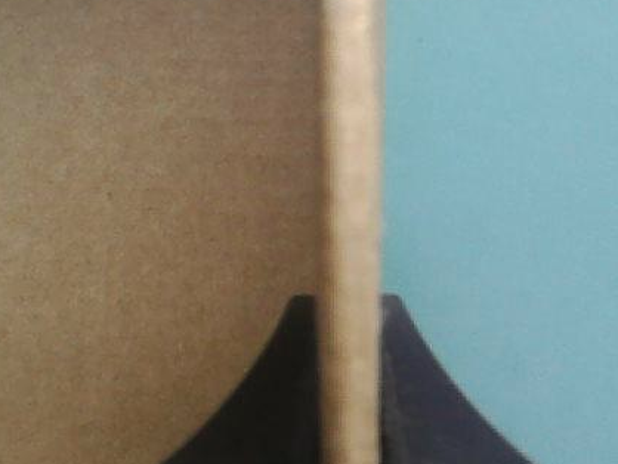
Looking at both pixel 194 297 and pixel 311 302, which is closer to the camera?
pixel 311 302

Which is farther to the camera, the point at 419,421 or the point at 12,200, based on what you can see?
the point at 12,200

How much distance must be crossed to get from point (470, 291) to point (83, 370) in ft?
0.929

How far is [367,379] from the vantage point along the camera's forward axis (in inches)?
2.99

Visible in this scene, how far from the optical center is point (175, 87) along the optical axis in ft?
0.512

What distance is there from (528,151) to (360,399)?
0.380 meters

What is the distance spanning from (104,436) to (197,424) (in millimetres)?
21

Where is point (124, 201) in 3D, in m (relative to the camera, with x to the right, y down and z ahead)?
(-0.040, -0.007, 0.161)

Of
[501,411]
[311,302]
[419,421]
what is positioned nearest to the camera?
[419,421]

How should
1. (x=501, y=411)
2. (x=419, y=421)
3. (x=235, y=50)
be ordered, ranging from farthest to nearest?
(x=501, y=411), (x=235, y=50), (x=419, y=421)

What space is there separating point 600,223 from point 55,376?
335 mm

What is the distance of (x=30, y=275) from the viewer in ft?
0.543

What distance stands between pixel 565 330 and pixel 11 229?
32.0 cm

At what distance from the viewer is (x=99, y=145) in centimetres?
16.0

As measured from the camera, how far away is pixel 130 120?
0.518 ft

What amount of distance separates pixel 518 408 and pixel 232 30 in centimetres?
30.6

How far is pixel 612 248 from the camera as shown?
412mm

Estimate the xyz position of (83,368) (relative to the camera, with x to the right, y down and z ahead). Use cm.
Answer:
(-4.9, 3.0, 16.7)

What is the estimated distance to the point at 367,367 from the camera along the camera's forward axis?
76 millimetres

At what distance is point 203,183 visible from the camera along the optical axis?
0.521ft

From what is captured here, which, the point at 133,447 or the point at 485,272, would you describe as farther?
the point at 485,272

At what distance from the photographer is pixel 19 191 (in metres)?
0.163

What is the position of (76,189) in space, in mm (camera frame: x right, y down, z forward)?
(-51, -9, 162)
